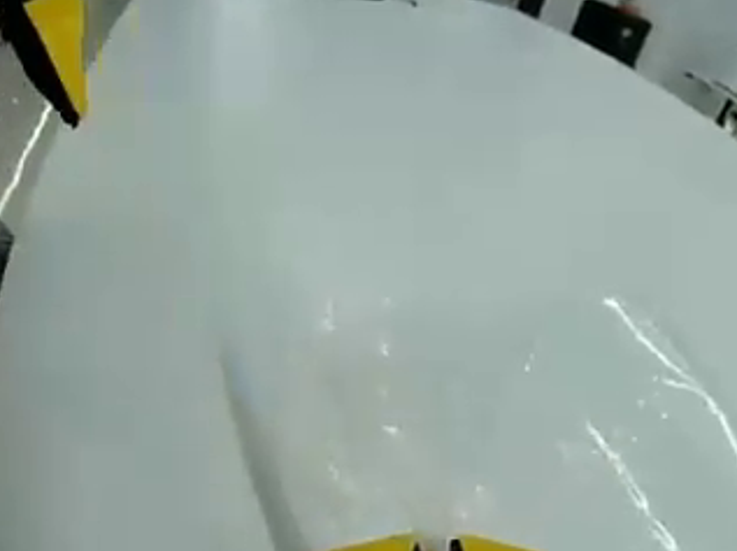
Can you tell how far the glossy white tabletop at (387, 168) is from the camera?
345 mm

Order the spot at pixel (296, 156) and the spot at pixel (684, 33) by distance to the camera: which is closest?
The spot at pixel (296, 156)

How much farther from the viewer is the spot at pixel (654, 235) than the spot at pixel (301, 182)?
52 mm

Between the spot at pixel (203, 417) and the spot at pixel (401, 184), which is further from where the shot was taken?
The spot at pixel (401, 184)

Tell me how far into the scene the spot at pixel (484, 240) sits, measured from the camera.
298 mm

